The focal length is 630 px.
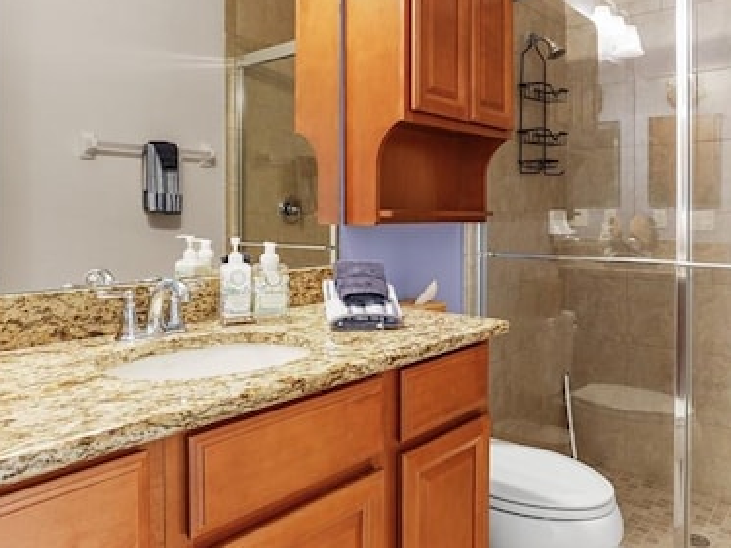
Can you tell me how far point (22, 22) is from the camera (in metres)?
1.17

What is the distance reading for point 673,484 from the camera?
7.35 feet

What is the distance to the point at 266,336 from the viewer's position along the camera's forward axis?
1.39m

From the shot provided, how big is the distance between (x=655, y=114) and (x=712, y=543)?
1.51m

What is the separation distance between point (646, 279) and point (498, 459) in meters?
0.93

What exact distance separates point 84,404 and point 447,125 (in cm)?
124

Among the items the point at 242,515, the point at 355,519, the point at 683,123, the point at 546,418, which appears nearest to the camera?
the point at 242,515

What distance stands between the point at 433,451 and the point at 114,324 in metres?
0.71

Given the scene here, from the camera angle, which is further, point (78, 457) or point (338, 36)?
point (338, 36)

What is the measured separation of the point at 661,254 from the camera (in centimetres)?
221

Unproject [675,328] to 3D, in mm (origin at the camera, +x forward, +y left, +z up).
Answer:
(2211, -1096, -189)

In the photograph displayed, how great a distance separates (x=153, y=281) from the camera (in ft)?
4.60

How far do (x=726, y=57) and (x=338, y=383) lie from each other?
2.05 m

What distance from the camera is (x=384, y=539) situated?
124 cm

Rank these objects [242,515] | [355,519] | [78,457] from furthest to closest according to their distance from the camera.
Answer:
[355,519], [242,515], [78,457]

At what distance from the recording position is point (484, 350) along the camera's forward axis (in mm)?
1484

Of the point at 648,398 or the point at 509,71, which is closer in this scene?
the point at 509,71

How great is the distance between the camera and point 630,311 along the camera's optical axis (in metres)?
2.40

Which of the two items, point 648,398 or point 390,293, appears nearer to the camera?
point 390,293

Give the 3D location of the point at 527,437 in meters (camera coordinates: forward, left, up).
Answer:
(2.58, -0.65, -0.65)

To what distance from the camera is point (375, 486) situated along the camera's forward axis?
1.18m

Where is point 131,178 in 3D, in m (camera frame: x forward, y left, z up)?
(1.35, 0.50, 0.21)

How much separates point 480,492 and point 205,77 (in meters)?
1.16
